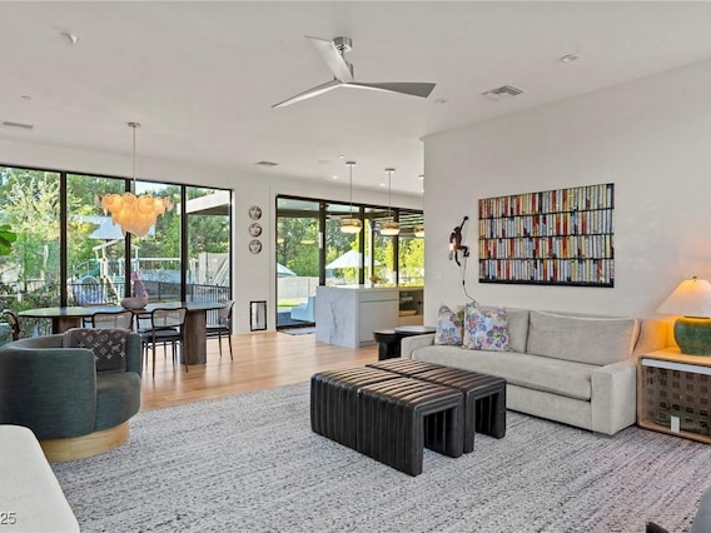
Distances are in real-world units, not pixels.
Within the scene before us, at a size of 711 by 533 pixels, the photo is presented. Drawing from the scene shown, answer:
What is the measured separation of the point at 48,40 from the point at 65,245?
165 inches

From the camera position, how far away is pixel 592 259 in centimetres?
459

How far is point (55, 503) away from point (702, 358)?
164 inches

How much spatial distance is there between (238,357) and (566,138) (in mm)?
4799

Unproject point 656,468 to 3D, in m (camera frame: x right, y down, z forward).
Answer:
(1.89, 1.27, 3.06)

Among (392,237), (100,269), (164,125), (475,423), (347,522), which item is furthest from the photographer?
(392,237)

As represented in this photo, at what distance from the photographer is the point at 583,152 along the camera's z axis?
4681 mm

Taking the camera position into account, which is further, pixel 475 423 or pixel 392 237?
pixel 392 237

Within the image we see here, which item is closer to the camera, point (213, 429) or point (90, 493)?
point (90, 493)

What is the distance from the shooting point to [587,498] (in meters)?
2.64

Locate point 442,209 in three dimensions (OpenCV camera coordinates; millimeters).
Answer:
(1077, -708, 6001)

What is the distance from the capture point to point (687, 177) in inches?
159

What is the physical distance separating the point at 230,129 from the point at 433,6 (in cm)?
345

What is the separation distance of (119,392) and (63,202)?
4.82m

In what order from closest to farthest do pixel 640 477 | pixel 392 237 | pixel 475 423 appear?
pixel 640 477 < pixel 475 423 < pixel 392 237

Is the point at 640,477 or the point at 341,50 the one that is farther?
the point at 341,50

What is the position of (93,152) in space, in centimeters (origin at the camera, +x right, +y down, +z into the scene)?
(-384, -168, 697)

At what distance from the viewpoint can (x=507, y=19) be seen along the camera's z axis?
10.6 ft

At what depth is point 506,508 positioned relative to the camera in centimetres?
253

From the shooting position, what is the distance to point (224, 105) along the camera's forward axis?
195 inches

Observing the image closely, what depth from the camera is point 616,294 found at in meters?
4.44

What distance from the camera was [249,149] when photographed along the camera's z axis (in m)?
6.89

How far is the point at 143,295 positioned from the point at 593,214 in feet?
16.5
